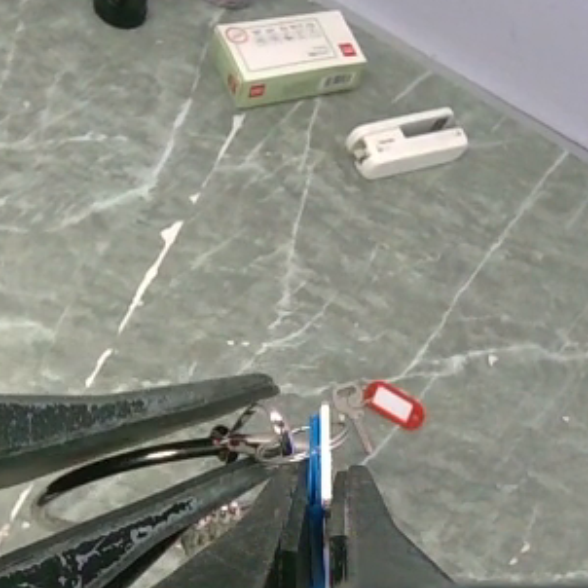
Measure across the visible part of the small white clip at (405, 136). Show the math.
Physical size ≈ 4.3 cm
Endpoints: (402, 118), (413, 170)
Apparent size = √((413 - 402)² + (170 - 118)²) = 53 px
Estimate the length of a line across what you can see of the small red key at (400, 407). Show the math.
Physical size ≈ 4.8 cm
Endpoints: (366, 387), (423, 421)
Apparent size = √((423 - 366)² + (421 - 387)²) = 66 px
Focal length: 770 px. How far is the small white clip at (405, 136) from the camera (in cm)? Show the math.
Depth = focal length · physical size / apparent size = 770 · 4.3 / 53 = 62.5 cm
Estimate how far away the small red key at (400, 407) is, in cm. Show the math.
Depth = focal length · physical size / apparent size = 770 · 4.8 / 66 = 56.0 cm
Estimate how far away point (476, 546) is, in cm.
54.3
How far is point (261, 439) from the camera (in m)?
0.170
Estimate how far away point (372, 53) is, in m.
0.679
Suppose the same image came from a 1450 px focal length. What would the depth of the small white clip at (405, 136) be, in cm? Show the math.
Depth = focal length · physical size / apparent size = 1450 · 4.3 / 53 = 117.6 cm
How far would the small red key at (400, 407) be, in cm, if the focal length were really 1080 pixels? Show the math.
Depth = focal length · physical size / apparent size = 1080 · 4.8 / 66 = 78.5 cm
